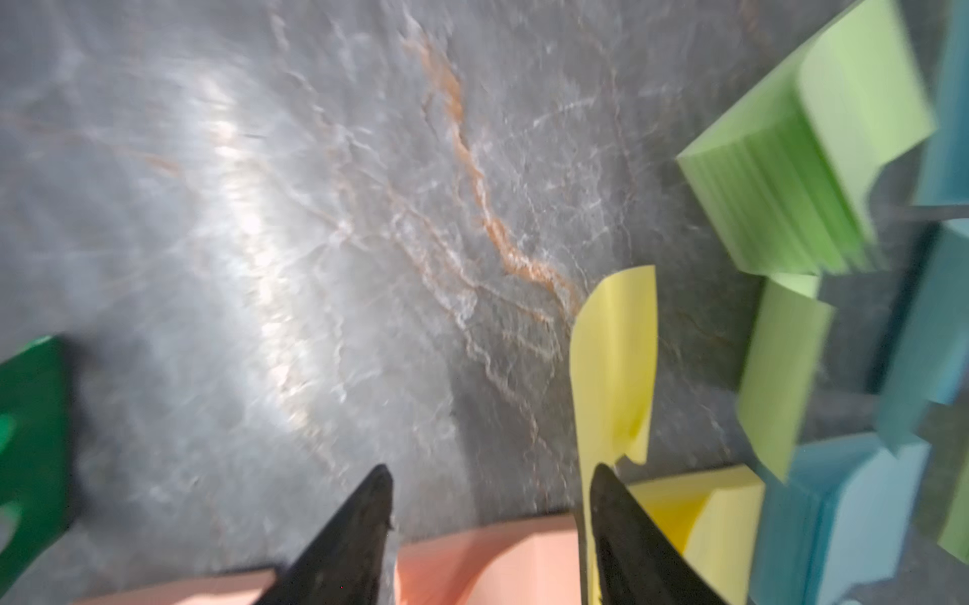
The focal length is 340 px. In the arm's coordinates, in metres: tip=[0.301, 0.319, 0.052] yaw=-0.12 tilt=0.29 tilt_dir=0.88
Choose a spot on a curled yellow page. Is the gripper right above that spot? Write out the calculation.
Curled yellow page: at (613, 356)
Where the gripper would land: (473, 409)
Offset right in the picture ≈ 0.055 m
Offset up in the picture ≈ 0.019 m
Picture right, in the arm's axes = (cos(yaw), sin(yaw)) = (cos(-0.12), sin(-0.12)) = (0.993, -0.120)
Picture up, in the arm's axes = (-sin(yaw), cos(yaw)) = (0.120, 0.993)
Move = offset right * picture right + offset up * picture up = 0.055 * (0.993, -0.120) + 0.019 * (0.120, 0.993) = (0.057, 0.012) m
Goal = tip + move = (0.301, 0.319) + (0.057, 0.012) = (0.358, 0.331) m
Length of the move = sqrt(0.057^2 + 0.012^2) = 0.058 m
Lined up (within 0.02 m)? 0.058 >= 0.02, so no
